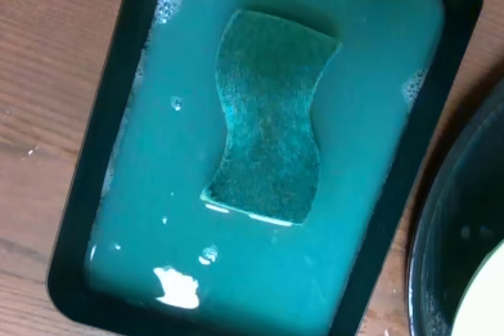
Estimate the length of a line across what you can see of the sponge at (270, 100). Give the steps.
Actual size ≈ 11.6 cm
Endpoints: (252, 215), (284, 18)
Size in the image = √((284 − 252)² + (215 − 18)²) = 200 px
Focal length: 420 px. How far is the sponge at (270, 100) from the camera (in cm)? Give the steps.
Distance = focal length × actual size / size in the image = 420 × 11.6 / 200 = 24.4 cm
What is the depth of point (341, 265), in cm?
29.1
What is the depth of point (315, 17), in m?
0.263
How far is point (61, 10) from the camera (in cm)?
25.8
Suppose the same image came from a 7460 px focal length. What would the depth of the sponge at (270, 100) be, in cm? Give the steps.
Distance = focal length × actual size / size in the image = 7460 × 11.6 / 200 = 432.7 cm
